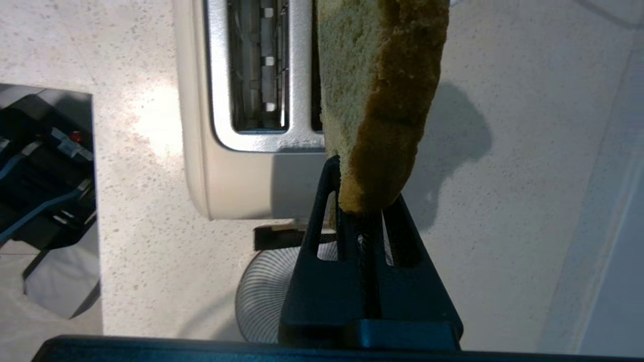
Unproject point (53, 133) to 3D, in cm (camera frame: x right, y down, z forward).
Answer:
(-68.1, -12.1, 80.6)

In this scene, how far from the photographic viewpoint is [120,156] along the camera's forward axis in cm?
30.8

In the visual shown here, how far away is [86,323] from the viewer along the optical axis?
1063 millimetres

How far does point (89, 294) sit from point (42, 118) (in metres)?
0.499

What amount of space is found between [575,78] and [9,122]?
45.33 inches

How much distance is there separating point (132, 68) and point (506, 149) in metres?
0.422

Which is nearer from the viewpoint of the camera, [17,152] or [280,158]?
[280,158]

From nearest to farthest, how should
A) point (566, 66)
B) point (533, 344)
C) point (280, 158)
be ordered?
point (280, 158) < point (566, 66) < point (533, 344)

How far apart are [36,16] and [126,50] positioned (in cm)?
6.8

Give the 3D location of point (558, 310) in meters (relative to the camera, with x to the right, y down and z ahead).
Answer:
(0.353, 0.194, 0.478)

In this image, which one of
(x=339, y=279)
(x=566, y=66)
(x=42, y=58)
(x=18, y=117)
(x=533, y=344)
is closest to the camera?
(x=339, y=279)

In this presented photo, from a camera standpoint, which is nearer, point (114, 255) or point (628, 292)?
point (114, 255)

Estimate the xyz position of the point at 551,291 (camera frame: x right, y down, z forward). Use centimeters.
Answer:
(34.4, 16.5, 47.9)

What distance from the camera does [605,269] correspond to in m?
0.436

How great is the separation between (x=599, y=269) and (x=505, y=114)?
0.263 meters

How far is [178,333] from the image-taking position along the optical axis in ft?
1.213

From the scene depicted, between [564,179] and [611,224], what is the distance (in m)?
0.087

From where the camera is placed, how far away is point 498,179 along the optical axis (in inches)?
16.19

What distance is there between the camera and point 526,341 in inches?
19.45

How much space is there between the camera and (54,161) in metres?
0.825

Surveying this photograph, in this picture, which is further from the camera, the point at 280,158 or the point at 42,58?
the point at 42,58

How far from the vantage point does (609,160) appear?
42.5 cm

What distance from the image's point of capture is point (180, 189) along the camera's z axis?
0.329 metres
